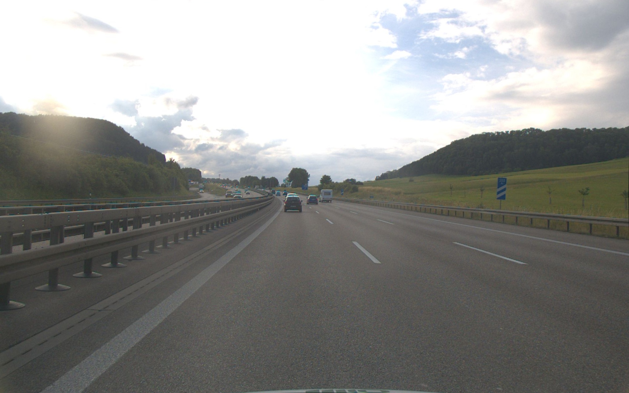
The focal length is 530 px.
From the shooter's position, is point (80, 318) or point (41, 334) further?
point (80, 318)

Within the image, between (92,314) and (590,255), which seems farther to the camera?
(590,255)

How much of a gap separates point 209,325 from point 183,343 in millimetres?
838

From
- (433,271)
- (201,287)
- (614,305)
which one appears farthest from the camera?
(433,271)

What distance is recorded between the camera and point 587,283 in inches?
392

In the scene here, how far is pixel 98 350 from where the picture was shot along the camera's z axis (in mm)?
5351

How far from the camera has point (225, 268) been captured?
38.0 ft

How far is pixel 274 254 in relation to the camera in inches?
581

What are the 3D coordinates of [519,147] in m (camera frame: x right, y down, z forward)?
(13.21, -2.92, 35.05)

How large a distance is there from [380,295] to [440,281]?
6.40ft

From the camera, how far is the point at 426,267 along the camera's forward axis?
1227cm

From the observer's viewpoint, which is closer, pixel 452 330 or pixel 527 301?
pixel 452 330

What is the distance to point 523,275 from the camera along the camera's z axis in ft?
36.4

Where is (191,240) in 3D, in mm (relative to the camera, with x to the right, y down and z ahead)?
(-4395, 1531, 18136)

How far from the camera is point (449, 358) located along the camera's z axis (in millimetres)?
5169

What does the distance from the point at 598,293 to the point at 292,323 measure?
5.47 metres

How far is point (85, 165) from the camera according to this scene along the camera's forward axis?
74059 millimetres

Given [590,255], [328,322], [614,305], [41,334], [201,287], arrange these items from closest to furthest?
1. [41,334]
2. [328,322]
3. [614,305]
4. [201,287]
5. [590,255]

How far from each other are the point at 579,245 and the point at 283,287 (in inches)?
517

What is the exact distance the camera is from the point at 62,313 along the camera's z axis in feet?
22.7

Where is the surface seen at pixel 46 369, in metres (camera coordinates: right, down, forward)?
(-2.46, 1.51, 4.76)

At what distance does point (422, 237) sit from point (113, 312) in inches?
624

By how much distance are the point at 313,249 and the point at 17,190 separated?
4542 centimetres
